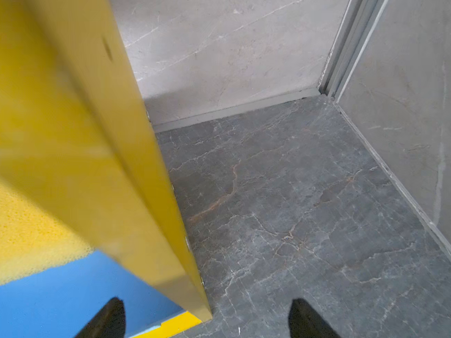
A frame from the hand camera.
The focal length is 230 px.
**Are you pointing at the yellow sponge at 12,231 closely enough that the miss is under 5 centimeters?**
no

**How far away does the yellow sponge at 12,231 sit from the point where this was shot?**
About 13.7 centimeters.

